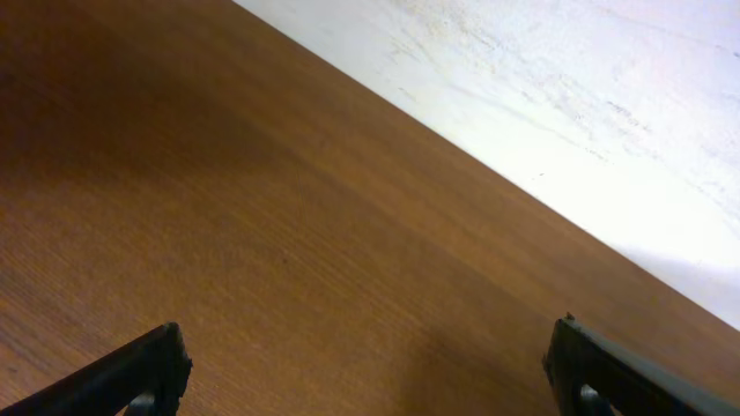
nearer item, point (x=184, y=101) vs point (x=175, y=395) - point (x=175, y=395)
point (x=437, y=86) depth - 43.9 cm
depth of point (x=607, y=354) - 7.4 cm
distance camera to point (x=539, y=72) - 37.2 cm
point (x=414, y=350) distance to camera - 33.3 cm
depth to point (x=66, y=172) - 32.0 cm
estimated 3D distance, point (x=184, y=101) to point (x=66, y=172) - 13.0 cm
